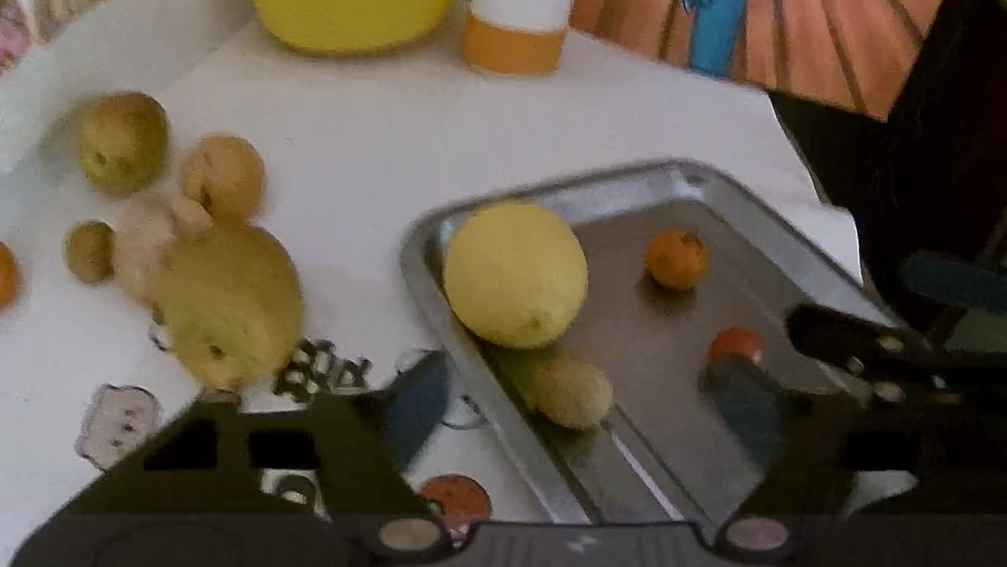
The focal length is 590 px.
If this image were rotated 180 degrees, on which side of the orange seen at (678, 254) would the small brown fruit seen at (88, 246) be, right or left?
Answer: right
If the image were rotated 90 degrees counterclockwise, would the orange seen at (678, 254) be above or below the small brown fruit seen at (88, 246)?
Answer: above
